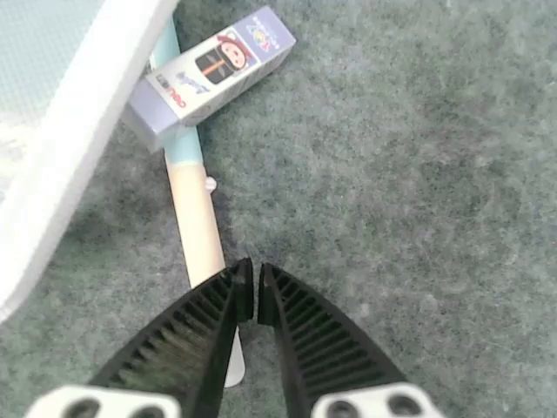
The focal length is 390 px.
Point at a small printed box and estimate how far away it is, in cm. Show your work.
Pixel: (190, 87)
Edges: (131, 127), (283, 25)
Apparent span = sqrt((283 - 131)^2 + (127 - 25)^2) = 183 px
True span: about 6.1 cm
Depth = focal length * true span / apparent span = 390 * 6.1 / 183 = 13.0 cm
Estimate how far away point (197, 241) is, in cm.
12.9
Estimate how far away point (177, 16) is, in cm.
14.8
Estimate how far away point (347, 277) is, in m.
0.142
